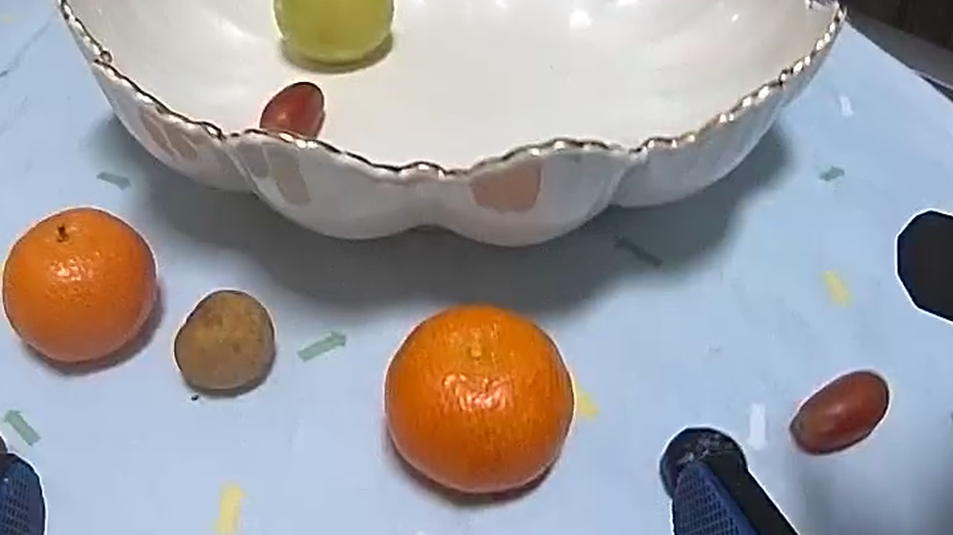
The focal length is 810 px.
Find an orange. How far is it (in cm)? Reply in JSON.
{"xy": [473, 394], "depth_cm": 17.4}
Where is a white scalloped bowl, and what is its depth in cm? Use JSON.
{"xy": [606, 29], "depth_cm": 33.4}
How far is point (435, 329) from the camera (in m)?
0.188
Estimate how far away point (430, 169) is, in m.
0.190
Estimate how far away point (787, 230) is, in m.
0.244
